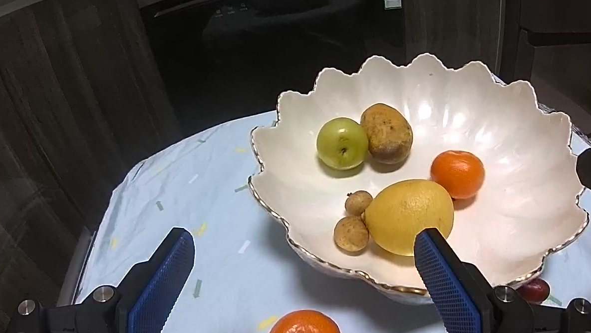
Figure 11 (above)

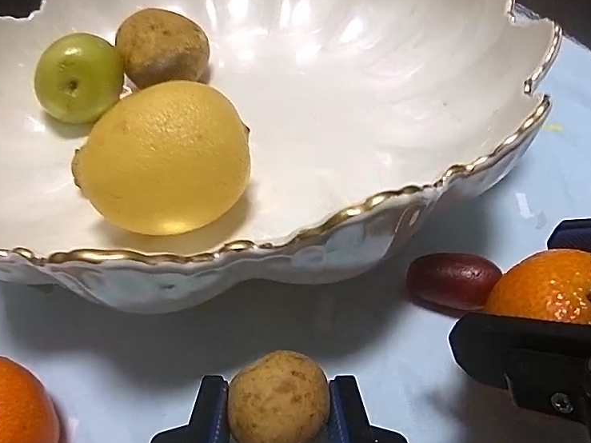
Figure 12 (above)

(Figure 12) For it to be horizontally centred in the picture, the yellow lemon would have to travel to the right.
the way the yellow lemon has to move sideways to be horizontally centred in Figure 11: left.
